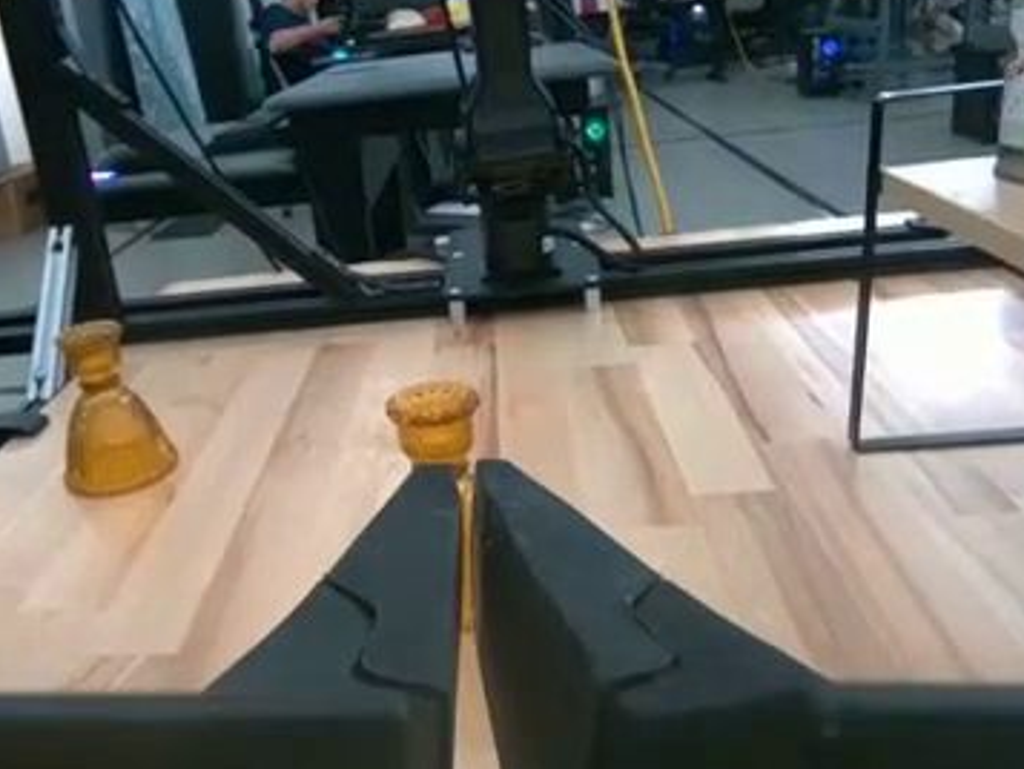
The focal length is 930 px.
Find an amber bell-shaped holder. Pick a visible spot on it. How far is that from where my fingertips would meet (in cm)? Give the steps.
Where the fingertips would meet: pixel (468, 499), depth ≈ 10.9 cm
Amber bell-shaped holder: pixel (119, 449), depth ≈ 54.5 cm
Ahead = object depth - fingertip depth = 54.5 - 10.9 = 43.6 cm
Right of the fingertips ≈ -16.2 cm
Down from the fingertips ≈ 4.5 cm
Distance = √(ahead² + right² + down²) = √(43.6² + (-16.2)² + 4.5²) = 46.7 cm
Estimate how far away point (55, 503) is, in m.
0.541
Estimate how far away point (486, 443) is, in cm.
54.4
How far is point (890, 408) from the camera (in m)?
0.517
